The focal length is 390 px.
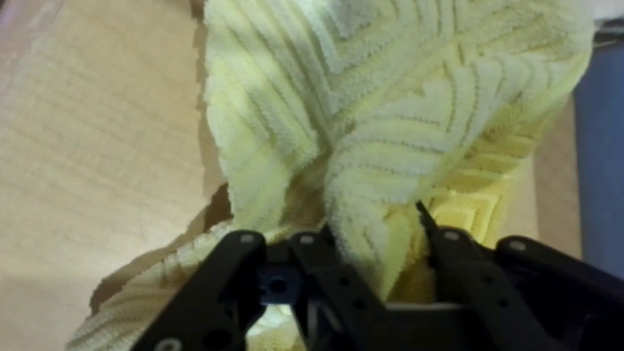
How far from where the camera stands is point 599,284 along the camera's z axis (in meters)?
0.102

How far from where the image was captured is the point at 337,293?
0.089 metres

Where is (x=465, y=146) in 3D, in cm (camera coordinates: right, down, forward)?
(5.3, -1.0, 13.7)

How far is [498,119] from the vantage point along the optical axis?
0.468ft

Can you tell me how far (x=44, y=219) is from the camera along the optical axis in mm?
175

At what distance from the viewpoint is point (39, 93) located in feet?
0.542

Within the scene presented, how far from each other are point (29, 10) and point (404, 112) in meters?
0.155

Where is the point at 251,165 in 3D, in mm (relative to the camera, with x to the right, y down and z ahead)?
(-24, -4, 154)

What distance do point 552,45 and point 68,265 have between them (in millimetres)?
221

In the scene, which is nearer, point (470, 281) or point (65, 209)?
point (470, 281)

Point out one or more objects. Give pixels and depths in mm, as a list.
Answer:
- towel (391,95): 142 mm

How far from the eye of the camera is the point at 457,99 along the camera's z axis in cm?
13.3

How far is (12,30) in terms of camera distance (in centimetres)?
16.0

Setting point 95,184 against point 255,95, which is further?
point 95,184

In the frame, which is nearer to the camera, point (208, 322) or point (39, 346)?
point (208, 322)

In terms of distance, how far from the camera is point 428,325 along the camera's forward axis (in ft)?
0.287

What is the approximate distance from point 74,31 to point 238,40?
72 millimetres

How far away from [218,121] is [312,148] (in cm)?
3.9
